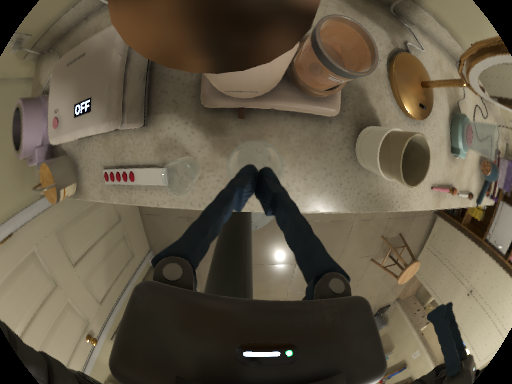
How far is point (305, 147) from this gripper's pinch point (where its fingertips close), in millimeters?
113

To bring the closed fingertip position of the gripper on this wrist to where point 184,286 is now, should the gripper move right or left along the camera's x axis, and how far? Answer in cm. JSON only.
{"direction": "left", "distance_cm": 2.9}

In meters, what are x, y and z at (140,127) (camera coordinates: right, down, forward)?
(-0.181, -0.101, 0.219)

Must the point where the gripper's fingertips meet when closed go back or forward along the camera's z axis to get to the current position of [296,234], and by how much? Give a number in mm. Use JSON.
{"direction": "back", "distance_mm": 67}

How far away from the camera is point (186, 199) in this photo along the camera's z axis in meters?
0.269

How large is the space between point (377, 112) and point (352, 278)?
1.983m

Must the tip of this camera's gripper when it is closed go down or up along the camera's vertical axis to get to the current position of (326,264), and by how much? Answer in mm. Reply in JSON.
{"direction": "down", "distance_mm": 53}

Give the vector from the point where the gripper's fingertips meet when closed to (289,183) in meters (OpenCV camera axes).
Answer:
(0.051, 0.000, 0.088)

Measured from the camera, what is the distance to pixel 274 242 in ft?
4.430

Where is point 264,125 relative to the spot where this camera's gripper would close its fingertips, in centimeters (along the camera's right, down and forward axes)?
(1.2, -8.0, 5.6)

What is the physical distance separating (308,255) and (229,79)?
0.138m

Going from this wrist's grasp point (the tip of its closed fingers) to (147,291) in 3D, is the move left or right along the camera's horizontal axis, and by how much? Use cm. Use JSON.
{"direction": "left", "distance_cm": 3.7}

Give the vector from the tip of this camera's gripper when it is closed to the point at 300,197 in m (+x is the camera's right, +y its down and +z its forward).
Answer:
(0.071, 0.022, 0.097)

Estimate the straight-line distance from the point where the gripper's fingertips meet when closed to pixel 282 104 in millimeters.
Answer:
104

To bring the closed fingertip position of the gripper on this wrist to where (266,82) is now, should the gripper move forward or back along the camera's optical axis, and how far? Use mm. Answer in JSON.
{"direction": "back", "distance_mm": 38}

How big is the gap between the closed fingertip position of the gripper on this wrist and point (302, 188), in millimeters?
118

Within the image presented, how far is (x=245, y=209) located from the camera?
0.278 meters

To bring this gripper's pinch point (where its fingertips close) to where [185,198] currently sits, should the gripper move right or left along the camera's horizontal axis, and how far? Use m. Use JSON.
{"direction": "left", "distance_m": 0.115}

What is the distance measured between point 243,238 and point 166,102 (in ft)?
1.777

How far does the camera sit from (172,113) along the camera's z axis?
22.0cm
